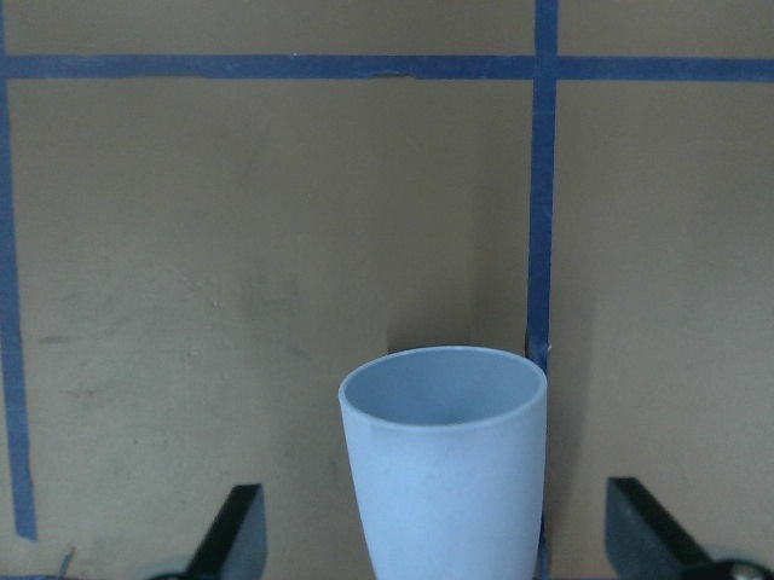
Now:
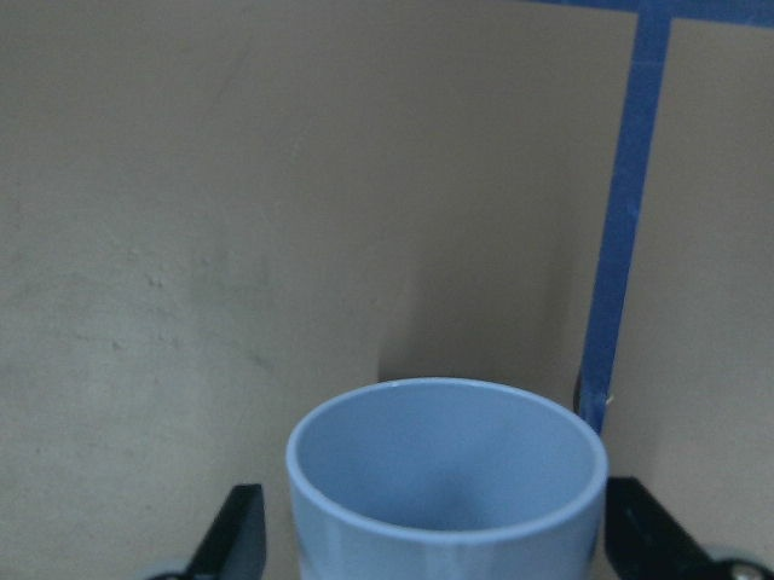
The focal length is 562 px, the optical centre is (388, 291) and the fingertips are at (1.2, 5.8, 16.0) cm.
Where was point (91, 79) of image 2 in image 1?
[153, 165]
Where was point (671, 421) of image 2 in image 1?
[595, 358]
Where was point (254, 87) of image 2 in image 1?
[273, 158]
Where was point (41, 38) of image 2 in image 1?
[114, 139]
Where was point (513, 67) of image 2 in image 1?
[451, 125]
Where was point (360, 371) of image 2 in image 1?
[373, 349]
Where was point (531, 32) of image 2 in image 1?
[461, 100]
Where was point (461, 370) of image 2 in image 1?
[444, 339]
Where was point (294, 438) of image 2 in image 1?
[341, 389]
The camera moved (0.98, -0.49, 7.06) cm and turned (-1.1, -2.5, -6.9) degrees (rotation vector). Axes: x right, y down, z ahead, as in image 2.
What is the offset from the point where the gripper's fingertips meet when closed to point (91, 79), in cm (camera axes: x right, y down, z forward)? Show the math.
Same point in image 1: (153, 165)
Lens distortion: small
Without the rotation = (153, 165) rotated by (1.1, 2.5, 6.9) degrees = (197, 130)
Shift in x = 197 - 91 = 106 px
Pixels from centre = 197 - 388 = -191 px
Depth = (focal length * move right - pixels from centre * move ahead) / shift = (562 * 0.98 - (-191) * 7.06) / 106 = (550.76 - (-1348.46)) / 106 = 1899.22 / 106 = 17.9 cm
Right of the camera = (x - centre x) * depth / focal length = (91 - 388) * 17.9 / 562 = -9.5 cm
Down from the camera = (y - centre y) * depth / focal length = (79 - 291) * 17.9 / 562 = -6.8 cm
Offset = (right, down, depth) - fingertips = (-9.5, -6.8, 17.9) - (1.2, 5.8, 16.0) = (-10.7, -12.6, 1.9) cm
Between the fingers? no
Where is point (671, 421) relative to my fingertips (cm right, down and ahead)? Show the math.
Same point in image 1: (595, 358)
Lens distortion: small
Without the rotation = (595, 358) rotated by (1.1, 2.5, 6.9) degrees = (614, 374)
Shift in x = 614 - 671 = -57 px
Pixels from centre = 614 - 388 = 226 px
Depth = (focal length * move right - pixels from centre * move ahead) / shift = (562 * 0.98 - 226 * 7.06) / (-57) = (550.76 - 1595.56) / (-57) = -1044.8 / (-57) = 18.3 cm
Right of the camera = (x - centre x) * depth / focal length = (671 - 388) * 18.3 / 562 = 9.2 cm
Down from the camera = (y - centre y) * depth / focal length = (421 - 291) * 18.3 / 562 = 4.2 cm
Offset = (right, down, depth) - fingertips = (9.2, 4.2, 18.3) - (1.2, 5.8, 16.0) = (8.0, -1.6, 2.3) cm
Between the fingers? no
